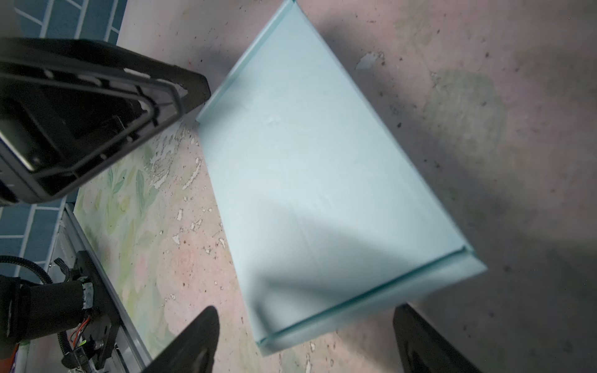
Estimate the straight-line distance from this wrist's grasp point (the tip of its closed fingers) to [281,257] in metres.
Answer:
0.03

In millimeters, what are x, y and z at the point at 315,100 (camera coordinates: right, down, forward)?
(6, -43, 103)

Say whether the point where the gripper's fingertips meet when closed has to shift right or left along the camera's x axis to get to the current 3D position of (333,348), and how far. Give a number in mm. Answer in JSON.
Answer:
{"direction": "right", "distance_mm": 19}

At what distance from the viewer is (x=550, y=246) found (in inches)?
3.35

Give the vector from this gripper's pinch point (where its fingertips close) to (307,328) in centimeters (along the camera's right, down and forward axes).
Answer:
(0.3, 0.3, -0.4)

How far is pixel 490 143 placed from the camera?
9.9cm

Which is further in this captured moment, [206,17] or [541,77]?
[206,17]

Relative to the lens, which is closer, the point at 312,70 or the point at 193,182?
the point at 312,70

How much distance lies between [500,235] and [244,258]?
12.3 cm

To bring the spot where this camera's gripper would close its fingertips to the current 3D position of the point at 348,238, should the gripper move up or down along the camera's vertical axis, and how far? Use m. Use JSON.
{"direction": "up", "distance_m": 0.034}

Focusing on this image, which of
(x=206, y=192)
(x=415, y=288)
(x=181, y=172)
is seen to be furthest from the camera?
(x=181, y=172)

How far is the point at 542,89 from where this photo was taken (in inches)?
3.63

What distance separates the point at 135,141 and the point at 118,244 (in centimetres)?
28.4

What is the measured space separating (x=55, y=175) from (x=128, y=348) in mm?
254

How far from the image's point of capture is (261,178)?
115 mm

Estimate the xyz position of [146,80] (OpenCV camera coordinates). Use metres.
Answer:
(-0.079, -0.054, 0.106)

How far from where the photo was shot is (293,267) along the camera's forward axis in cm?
9.8

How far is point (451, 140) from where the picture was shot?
4.22 inches

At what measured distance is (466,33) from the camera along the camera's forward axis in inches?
4.31

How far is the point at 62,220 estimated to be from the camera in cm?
48.6

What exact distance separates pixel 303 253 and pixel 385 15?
14.7 cm

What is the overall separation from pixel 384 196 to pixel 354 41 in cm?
11.6

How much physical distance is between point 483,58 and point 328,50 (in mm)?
77

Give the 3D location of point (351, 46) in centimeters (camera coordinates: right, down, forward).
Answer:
(3.3, -9.5, 14.4)

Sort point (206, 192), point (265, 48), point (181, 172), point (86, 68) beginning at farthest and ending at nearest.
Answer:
point (181, 172)
point (206, 192)
point (265, 48)
point (86, 68)

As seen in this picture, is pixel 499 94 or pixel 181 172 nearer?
pixel 499 94

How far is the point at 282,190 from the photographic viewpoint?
10.7cm
